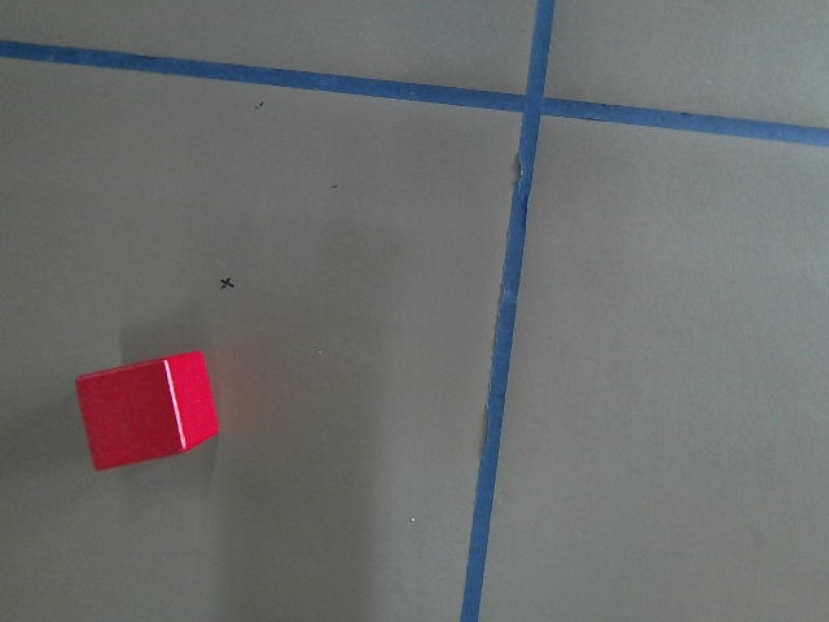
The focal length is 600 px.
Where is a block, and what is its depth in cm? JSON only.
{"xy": [150, 408], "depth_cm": 30.3}
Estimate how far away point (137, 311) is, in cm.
35.5
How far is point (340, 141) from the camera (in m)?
0.351
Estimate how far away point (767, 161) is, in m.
0.344
